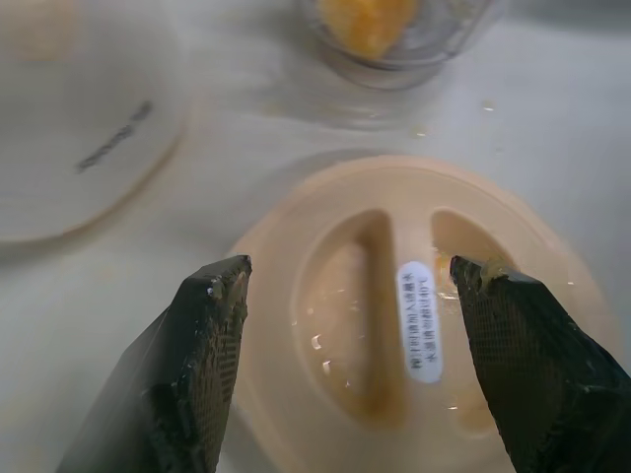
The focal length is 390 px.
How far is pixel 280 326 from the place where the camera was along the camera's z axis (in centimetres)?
12.8

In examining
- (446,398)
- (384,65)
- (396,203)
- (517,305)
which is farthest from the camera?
(384,65)

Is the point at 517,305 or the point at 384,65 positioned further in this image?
the point at 384,65

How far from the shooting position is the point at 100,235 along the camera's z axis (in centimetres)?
16.8

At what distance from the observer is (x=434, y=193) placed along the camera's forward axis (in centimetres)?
15.0

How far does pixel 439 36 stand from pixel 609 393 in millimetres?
159

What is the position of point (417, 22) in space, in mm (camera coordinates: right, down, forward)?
(43, -91, 159)

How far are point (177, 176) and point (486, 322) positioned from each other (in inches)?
5.75

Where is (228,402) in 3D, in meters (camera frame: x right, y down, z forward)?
(-0.019, 0.035, 0.083)

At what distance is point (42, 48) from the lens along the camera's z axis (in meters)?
0.12

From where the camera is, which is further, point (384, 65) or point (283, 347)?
point (384, 65)

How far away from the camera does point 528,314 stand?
0.07m

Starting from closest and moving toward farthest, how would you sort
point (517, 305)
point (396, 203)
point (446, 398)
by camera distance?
point (517, 305) < point (446, 398) < point (396, 203)

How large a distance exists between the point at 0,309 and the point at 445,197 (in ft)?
0.60

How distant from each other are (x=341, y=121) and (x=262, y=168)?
4.7 centimetres

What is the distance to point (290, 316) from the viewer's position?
5.12 inches

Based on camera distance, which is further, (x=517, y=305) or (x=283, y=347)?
(x=283, y=347)

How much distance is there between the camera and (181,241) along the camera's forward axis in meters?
0.17

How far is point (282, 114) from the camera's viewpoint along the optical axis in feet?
0.64

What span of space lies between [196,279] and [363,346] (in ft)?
0.23

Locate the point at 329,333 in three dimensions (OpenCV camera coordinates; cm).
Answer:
(0.5, 3.2, 13.0)

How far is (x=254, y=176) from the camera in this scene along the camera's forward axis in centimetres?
17.9

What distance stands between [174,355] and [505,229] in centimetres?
12.7
